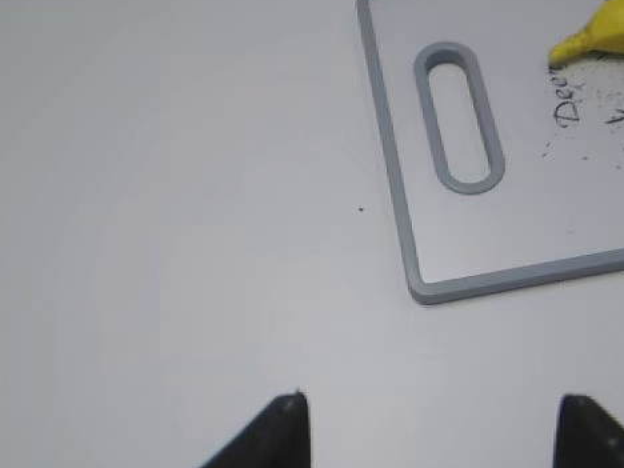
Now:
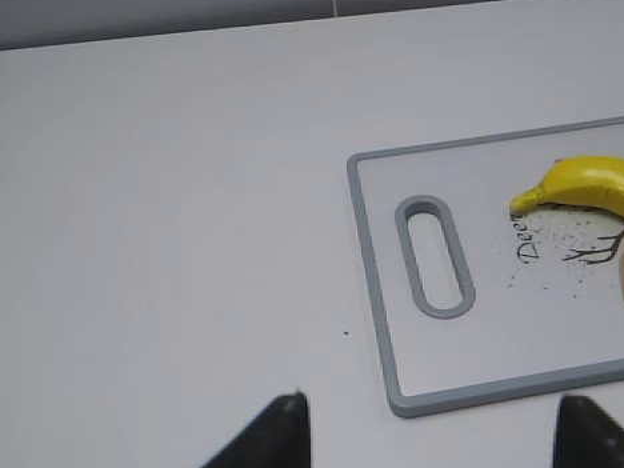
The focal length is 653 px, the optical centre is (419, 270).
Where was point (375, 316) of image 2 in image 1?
[393, 190]
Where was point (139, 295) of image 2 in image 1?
[134, 163]
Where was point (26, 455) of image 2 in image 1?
[34, 339]
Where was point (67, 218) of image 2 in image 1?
[46, 70]
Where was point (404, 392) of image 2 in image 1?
[425, 278]
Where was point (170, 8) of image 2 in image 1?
out of view
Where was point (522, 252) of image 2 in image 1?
[560, 114]
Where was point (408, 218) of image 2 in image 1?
[429, 70]
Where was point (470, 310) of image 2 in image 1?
[498, 183]
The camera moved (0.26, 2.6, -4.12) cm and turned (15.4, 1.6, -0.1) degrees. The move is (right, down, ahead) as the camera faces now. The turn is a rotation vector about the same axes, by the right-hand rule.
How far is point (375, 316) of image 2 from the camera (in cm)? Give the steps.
Match in image 1: (393, 190)
Lens distortion: small
Without the rotation = (393, 190) rotated by (-15.4, -1.6, 0.1) degrees = (374, 367)
Parallax in y = 367 − 316 = 51 px
Pixels from centre = 367 − 270 = 97 px
Depth = (focal length × move down − pixels from centre × move ahead) ÷ parallax = (653 × 2.6 − 97 × (-4.12)) ÷ 51 = (1697.8 − (-399.64)) ÷ 51 = 2097.44 ÷ 51 = 41.1 cm
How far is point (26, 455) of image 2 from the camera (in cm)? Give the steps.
Match in image 1: (34, 339)
Lens distortion: small
Without the rotation = (34, 339) rotated by (-15.4, -1.6, 0.1) degrees = (-19, 529)
Parallax in y = 529 − 455 = 74 px
Pixels from centre = 529 − 270 = 259 px
Depth = (focal length × move down − pixels from centre × move ahead) ÷ parallax = (653 × 2.6 − 259 × (-4.12)) ÷ 74 = (1697.8 − (-1067.08)) ÷ 74 = 2764.88 ÷ 74 = 37.4 cm
